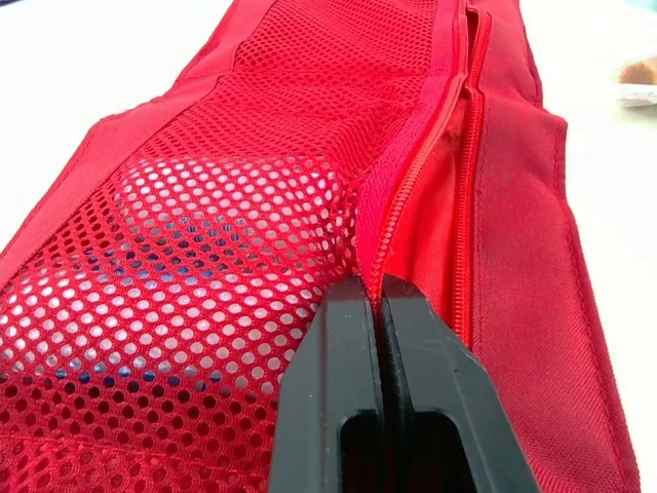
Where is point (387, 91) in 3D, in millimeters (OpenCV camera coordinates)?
(22, -61, 153)

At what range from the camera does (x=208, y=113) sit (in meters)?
0.145

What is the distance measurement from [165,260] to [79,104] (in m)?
0.147

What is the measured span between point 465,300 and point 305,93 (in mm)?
100

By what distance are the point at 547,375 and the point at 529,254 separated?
36 mm

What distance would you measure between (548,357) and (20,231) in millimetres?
151

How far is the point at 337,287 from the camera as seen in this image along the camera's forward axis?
85mm

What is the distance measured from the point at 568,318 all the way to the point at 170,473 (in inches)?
4.05

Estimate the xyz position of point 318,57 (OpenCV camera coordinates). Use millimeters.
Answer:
(-5, -81, 166)

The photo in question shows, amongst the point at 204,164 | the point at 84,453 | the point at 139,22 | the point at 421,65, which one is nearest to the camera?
the point at 84,453

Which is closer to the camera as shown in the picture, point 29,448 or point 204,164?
point 29,448

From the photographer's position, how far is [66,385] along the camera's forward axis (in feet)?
0.286

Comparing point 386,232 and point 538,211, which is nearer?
point 386,232

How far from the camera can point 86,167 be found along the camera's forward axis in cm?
13.5

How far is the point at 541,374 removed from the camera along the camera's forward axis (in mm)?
99

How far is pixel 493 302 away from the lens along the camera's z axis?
10.7cm

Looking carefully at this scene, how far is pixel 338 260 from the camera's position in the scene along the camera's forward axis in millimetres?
103

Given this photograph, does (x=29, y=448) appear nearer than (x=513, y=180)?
Yes

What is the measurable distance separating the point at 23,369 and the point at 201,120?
92 mm

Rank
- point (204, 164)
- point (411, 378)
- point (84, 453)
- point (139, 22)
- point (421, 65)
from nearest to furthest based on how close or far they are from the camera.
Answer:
1. point (411, 378)
2. point (84, 453)
3. point (204, 164)
4. point (421, 65)
5. point (139, 22)

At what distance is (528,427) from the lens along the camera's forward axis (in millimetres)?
92

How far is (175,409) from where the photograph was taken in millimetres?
85

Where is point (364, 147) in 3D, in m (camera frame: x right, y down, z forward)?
(0.011, -0.034, 0.130)
